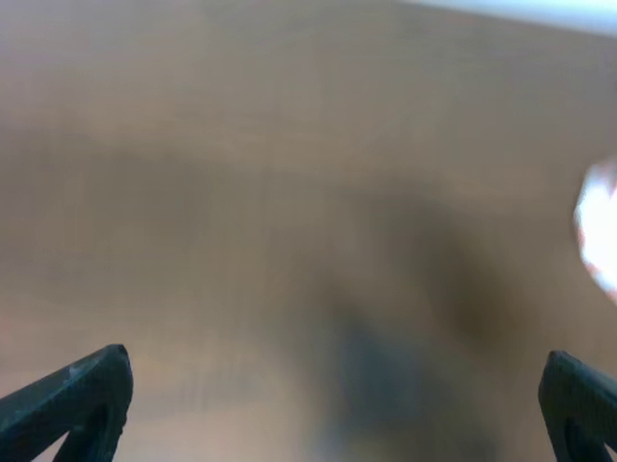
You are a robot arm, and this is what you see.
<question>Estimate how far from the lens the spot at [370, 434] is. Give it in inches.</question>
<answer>9.9</answer>
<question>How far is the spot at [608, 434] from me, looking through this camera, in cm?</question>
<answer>7.1</answer>
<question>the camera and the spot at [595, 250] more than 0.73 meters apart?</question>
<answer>no</answer>
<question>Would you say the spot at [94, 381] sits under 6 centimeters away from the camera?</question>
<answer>no</answer>
